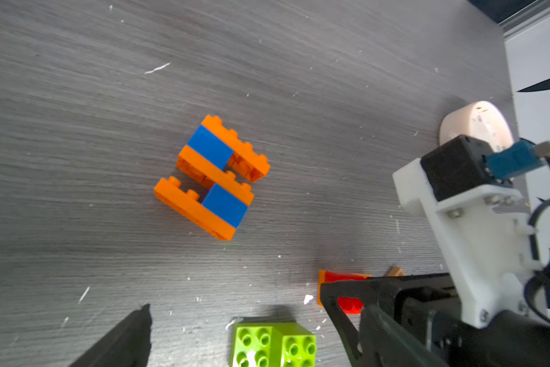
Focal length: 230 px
1. depth from camera for the small green square brick at (251, 340)
Give it in inches.
7.2 in
2. What is the remaining forward travel for the fingers to reach the green two-by-four brick at (276, 347) in inches?
2.0 in
3. What vertical jog, in the end effector's frame, puts the fingertips in line with the small green square brick at (251, 340) in inches?
3.6 in down
4. Before grasping the green two-by-four brick at (276, 347), what lateral and vertical alignment move is needed in inches?
0.9 in to the right, then 3.8 in down
